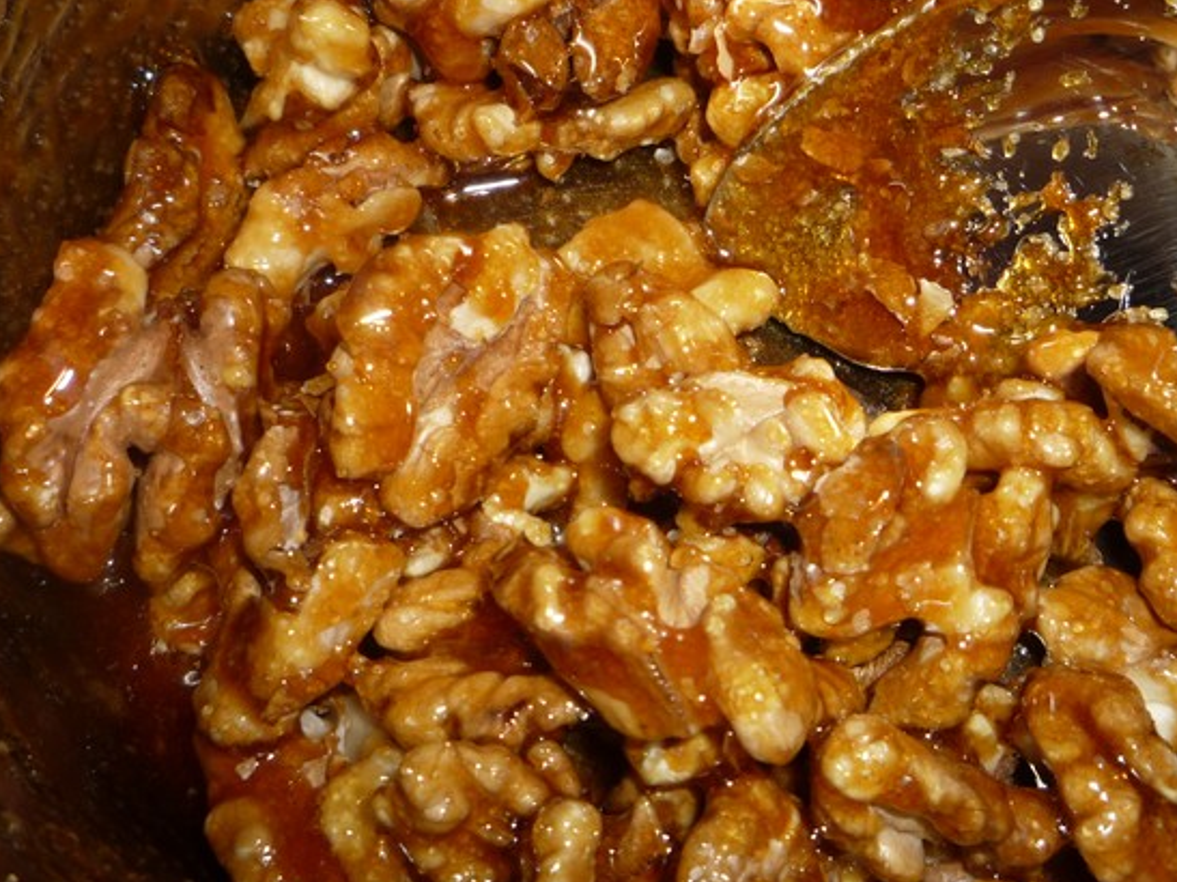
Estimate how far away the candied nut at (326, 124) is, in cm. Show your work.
Edges: (248, 179), (410, 51)
Physical span ≈ 2.6 cm
Span in pixels = √((410 - 248)² + (179 - 51)²) = 206 px
Focal length ≈ 1490 px
Distance from the camera = focal length × physical span / span in pixels = 1490 × 2.6 / 206 = 18.8 cm
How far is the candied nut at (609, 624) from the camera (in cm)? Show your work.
Edges: (634, 515), (635, 741)
Physical span ≈ 2.3 cm
Span in pixels = √((635 - 634)² + (741 - 515)²) = 226 px
Distance from the camera = focal length × physical span / span in pixels = 1490 × 2.3 / 226 = 15.2 cm
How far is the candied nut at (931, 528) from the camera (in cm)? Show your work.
Edges: (795, 525), (1051, 525)
Physical span ≈ 2.9 cm
Span in pixels = 1051 - 795 = 256 px
Distance from the camera = focal length × physical span / span in pixels = 1490 × 2.9 / 256 = 16.9 cm
